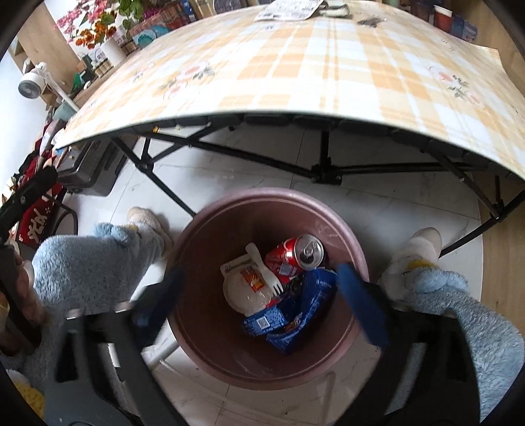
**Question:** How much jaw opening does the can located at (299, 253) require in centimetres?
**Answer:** around 5.3 centimetres

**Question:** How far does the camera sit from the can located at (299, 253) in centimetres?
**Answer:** around 29.2 centimetres

